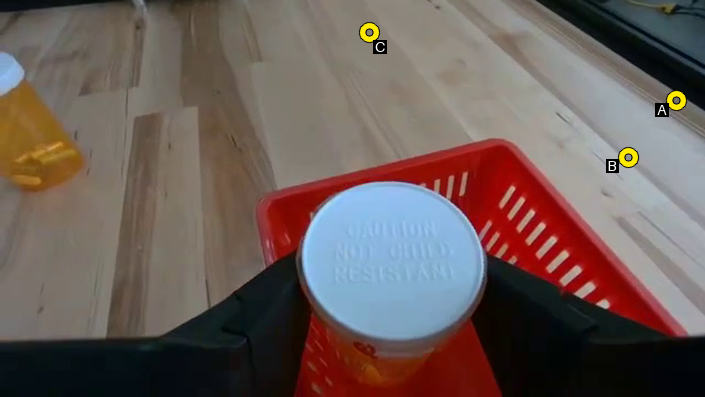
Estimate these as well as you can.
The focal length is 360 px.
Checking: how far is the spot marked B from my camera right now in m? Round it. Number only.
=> 0.23
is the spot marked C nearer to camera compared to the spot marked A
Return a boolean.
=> false
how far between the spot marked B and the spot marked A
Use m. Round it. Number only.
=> 0.09
